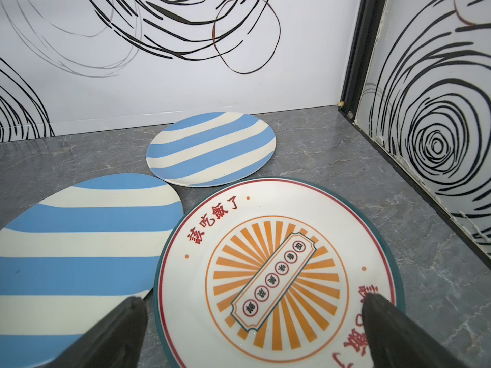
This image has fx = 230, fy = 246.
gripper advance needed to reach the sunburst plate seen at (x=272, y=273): 0.088m
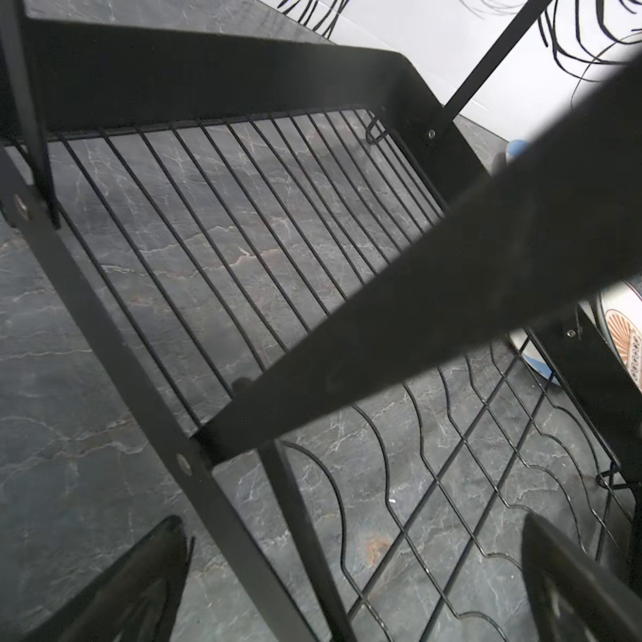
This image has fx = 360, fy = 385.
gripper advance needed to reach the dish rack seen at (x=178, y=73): 0.151m
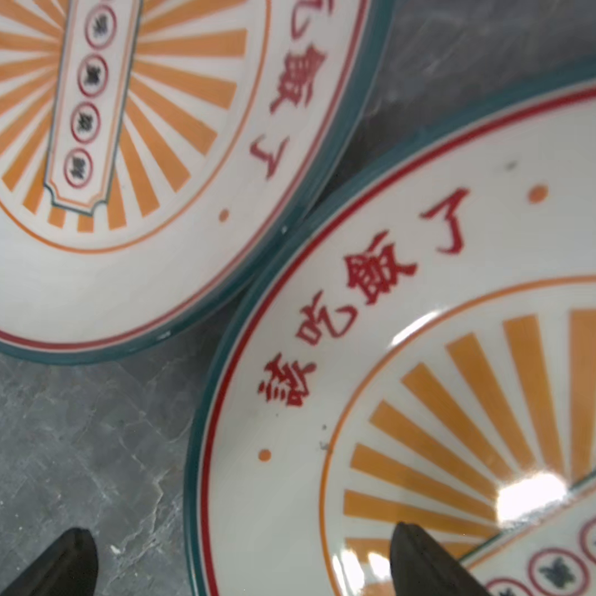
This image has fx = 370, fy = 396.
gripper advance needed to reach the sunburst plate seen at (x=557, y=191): 0.029m
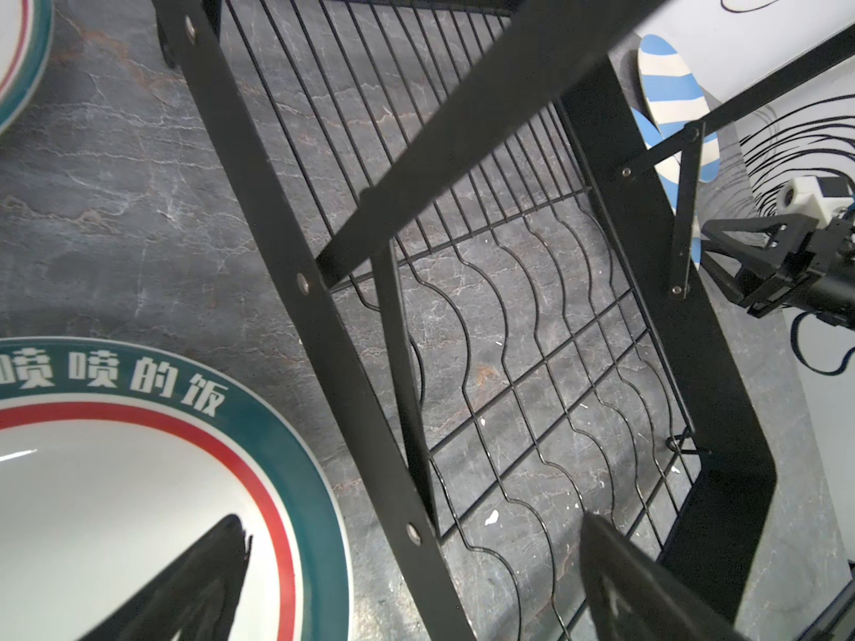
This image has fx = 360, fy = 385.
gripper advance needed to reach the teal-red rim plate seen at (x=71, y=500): 0.024m
